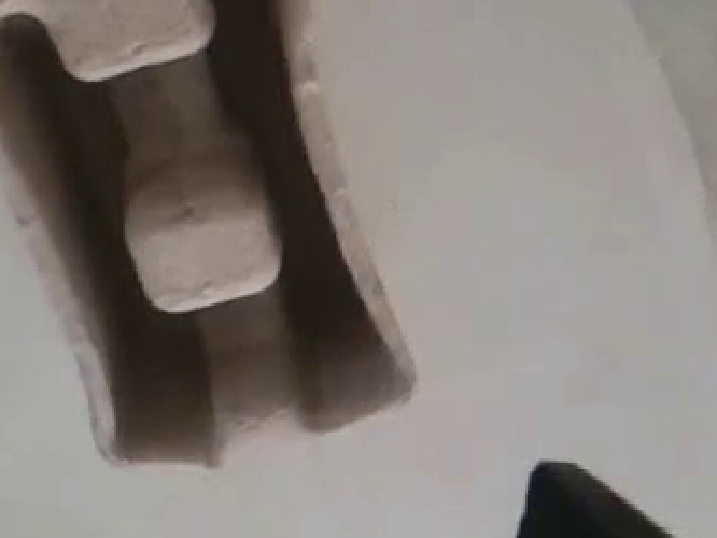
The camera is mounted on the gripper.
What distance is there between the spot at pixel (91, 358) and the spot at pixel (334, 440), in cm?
Roughly 8.7 cm.
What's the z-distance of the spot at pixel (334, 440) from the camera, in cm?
Roughly 26.7 cm.
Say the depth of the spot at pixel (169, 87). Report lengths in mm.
Roughly 197 mm.
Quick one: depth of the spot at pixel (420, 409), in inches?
Roughly 10.5 in.
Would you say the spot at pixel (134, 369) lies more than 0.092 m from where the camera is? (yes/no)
Yes.
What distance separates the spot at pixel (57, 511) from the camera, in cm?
Roughly 26.4 cm.
